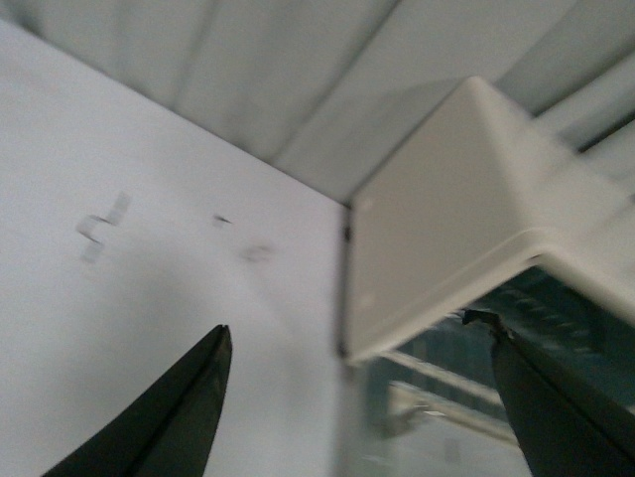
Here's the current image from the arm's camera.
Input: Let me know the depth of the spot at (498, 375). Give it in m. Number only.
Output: 0.096
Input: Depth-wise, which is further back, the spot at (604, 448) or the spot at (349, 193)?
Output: spot at (349, 193)
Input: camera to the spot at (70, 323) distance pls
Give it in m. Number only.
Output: 0.248
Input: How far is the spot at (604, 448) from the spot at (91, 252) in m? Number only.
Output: 0.301
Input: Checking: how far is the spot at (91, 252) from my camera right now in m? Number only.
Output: 0.281
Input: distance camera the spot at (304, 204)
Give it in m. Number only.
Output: 0.432
